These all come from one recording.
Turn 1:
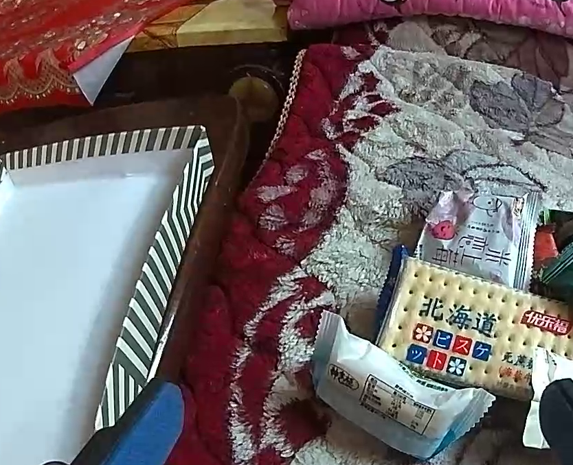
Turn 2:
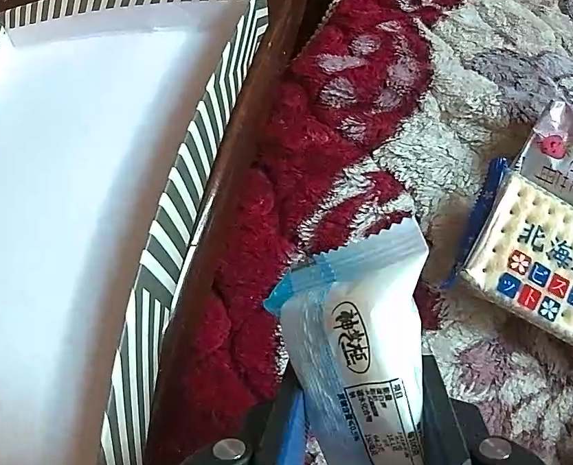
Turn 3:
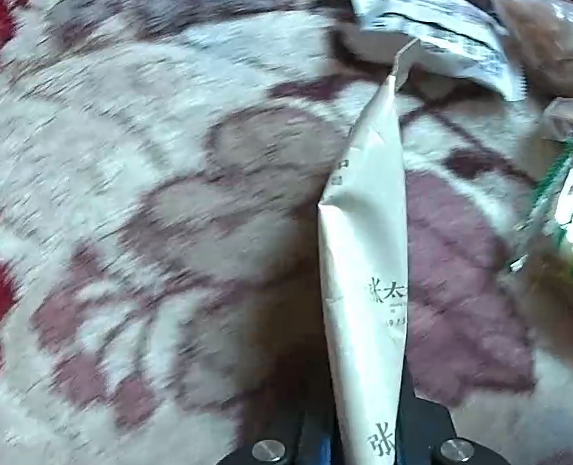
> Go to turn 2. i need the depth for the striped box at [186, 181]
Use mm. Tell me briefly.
The distance between the lens and the striped box at [186, 181] is 162 millimetres.
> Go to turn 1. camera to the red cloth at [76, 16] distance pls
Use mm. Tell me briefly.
Along the camera's viewing axis, the red cloth at [76, 16] is 743 millimetres out.
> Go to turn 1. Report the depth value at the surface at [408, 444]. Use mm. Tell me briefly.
The range from the camera to the surface at [408, 444] is 162 millimetres.
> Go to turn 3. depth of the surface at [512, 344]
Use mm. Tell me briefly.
The distance between the lens and the surface at [512, 344] is 126 millimetres.
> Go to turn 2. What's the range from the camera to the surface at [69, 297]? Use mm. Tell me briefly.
The surface at [69, 297] appears at a camera distance of 171 millimetres.
